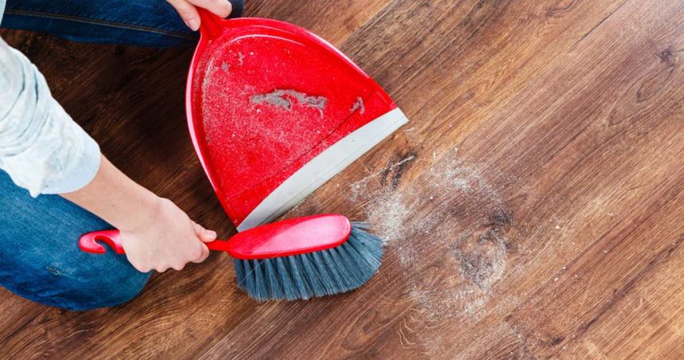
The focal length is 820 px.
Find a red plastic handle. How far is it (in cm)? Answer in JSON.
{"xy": [258, 237], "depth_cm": 90.1}
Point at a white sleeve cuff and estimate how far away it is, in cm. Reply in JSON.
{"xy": [77, 170], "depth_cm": 73.3}
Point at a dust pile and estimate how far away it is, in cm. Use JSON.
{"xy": [449, 234], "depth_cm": 98.0}
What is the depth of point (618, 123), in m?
0.976
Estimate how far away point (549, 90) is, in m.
0.983
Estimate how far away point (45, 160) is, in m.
0.703
